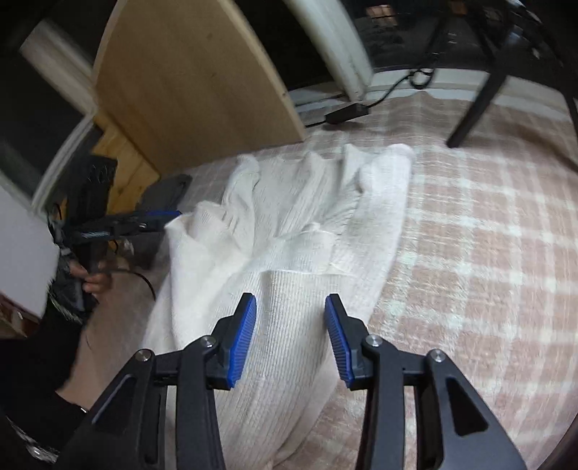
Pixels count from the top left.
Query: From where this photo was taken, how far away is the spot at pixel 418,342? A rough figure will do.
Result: Roughly 12 cm
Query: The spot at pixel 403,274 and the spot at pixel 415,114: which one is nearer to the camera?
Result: The spot at pixel 403,274
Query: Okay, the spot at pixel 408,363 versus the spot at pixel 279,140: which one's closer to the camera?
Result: The spot at pixel 408,363
